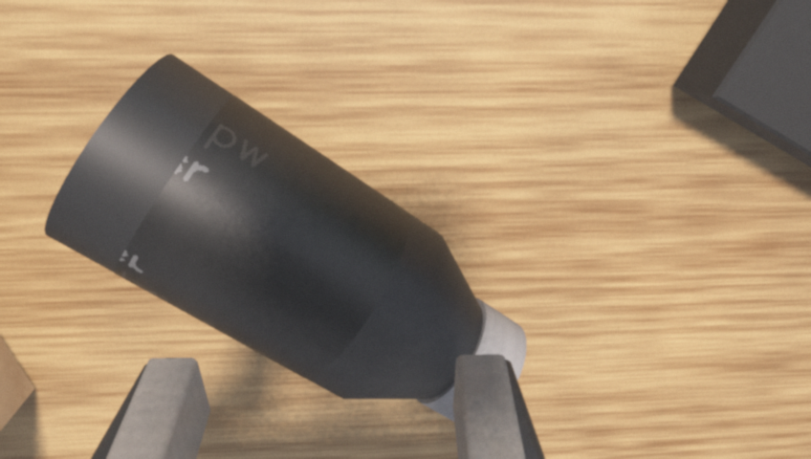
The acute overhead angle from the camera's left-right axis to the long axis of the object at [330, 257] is 36 deg.
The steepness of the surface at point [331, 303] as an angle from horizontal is 12 deg.
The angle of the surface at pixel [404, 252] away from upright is 36 deg.
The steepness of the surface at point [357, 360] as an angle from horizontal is 8 deg.
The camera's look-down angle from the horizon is 69 deg.
